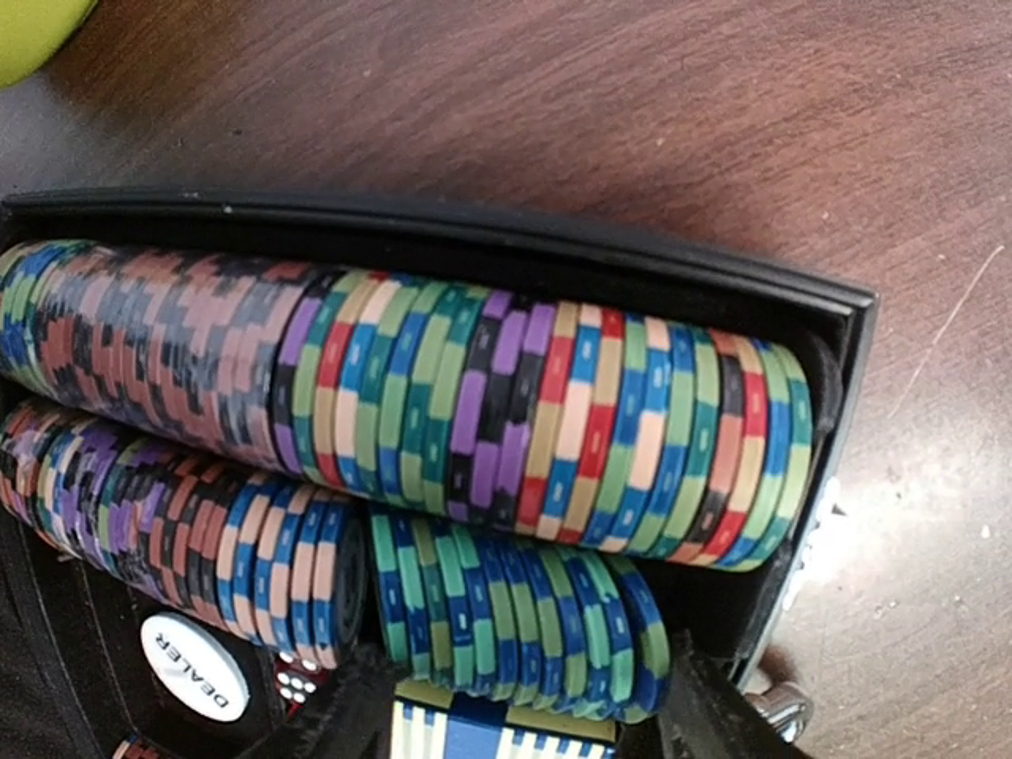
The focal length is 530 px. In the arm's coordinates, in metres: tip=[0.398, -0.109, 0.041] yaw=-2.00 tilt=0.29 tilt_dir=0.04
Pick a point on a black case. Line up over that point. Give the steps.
Black case: pixel (83, 617)
Going straight down, the gripper lands at: (526, 666)
Gap right in the image ≈ -0.152 m
Gap up in the image ≈ -0.027 m, after correcting for the viewing angle (in raw pixels, the point is above the landing spot)
Image right, in the arm's axes = (cos(yaw), sin(yaw)) = (cos(-2.00), sin(-2.00)) = (-0.416, -0.909)
Image up, in the arm's axes = (-sin(yaw), cos(yaw)) = (0.909, -0.416)
Move = gap right · image right + gap up · image up = -0.152 · (-0.416, -0.909) + (-0.027) · (0.909, -0.416) = (0.039, 0.149) m
New position = tip + move = (0.398, -0.109) + (0.039, 0.149) = (0.437, 0.040) m
Length of the move = √(0.039² + 0.149²) = 0.154 m
Lined up to begin with (within 0.02 m)? 0.154 ≥ 0.02, so no
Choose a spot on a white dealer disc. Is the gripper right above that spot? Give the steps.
White dealer disc: pixel (187, 660)
Going straight down, the gripper lands at: (526, 666)
Gap right in the image ≈ -0.121 m
Gap up in the image ≈ -0.045 m
Image right, in the arm's axes = (cos(yaw), sin(yaw)) = (cos(-2.00), sin(-2.00)) = (-0.416, -0.909)
Image up, in the arm's axes = (-sin(yaw), cos(yaw)) = (0.909, -0.416)
Move = gap right · image right + gap up · image up = -0.121 · (-0.416, -0.909) + (-0.045) · (0.909, -0.416) = (0.009, 0.129) m
New position = tip + move = (0.398, -0.109) + (0.009, 0.129) = (0.407, 0.020) m
Length of the move = √(0.009² + 0.129²) = 0.129 m
Lined up (within 0.02 m)? 0.129 ≥ 0.02, so no
